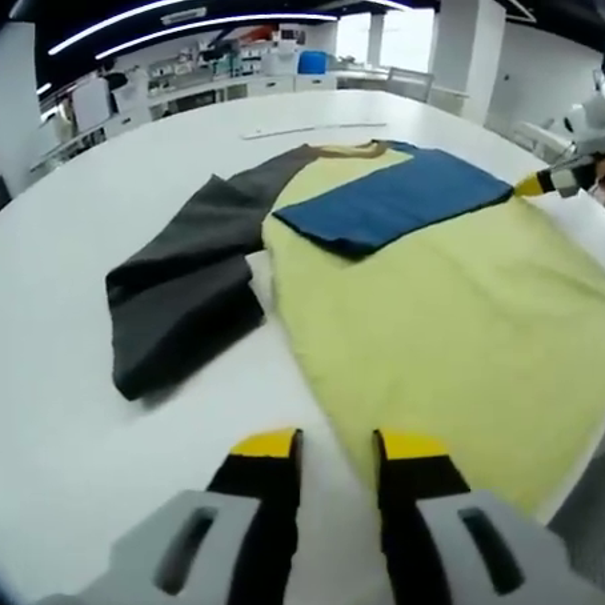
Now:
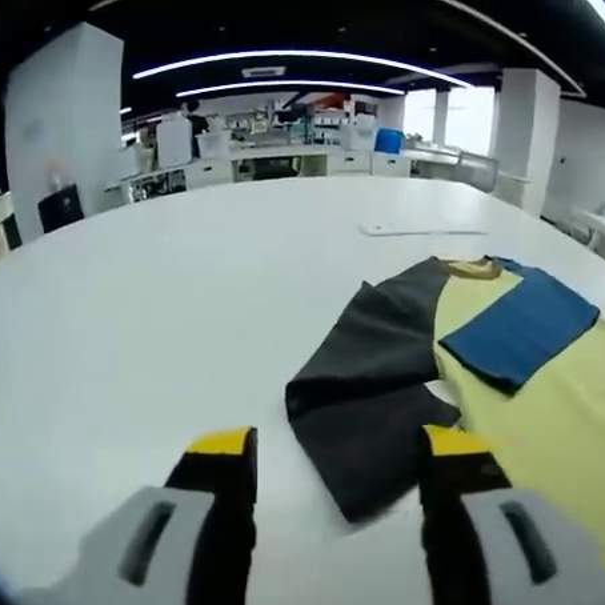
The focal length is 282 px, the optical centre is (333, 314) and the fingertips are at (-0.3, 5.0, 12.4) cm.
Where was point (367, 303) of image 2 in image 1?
[211, 194]
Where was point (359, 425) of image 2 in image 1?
[161, 300]
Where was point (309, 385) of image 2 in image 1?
[126, 273]
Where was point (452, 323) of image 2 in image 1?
[298, 196]
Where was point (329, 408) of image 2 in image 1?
[146, 291]
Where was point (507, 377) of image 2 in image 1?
[346, 239]
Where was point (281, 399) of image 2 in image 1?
[105, 292]
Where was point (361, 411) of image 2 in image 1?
[171, 286]
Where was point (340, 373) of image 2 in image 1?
[157, 257]
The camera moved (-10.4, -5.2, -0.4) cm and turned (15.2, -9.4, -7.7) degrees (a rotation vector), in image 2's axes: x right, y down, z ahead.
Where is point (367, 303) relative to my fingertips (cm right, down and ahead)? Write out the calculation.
Same point in image 1: (211, 194)
Lens distortion: too large to triangulate
Depth by eye ≈ 29.7 cm
Right of the camera = (x - centre x) × depth / focal length = (367 - 333) × 29.7 / 282 = 3.6 cm
Down from the camera = (y - centre y) × depth / focal length = (303 - 314) × 29.7 / 282 = -1.2 cm
Offset = (right, down, depth) - fingertips = (3.6, -1.2, 29.7) - (-0.3, 5.0, 12.4) = (3.9, -6.2, 17.3) cm
Between the fingers? no
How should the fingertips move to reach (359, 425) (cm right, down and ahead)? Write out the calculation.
Same point in image 1: (161, 300)
Lens distortion: too large to triangulate
Depth by eye ≈ 18.0 cm
Right of the camera ≈ 1.7 cm
Down from the camera ≈ 7.5 cm
Offset = (right, down, depth) - fingertips = (1.7, 7.5, 18.0) - (-0.3, 5.0, 12.4) = (2.0, 2.5, 5.6) cm
Between the fingers? no
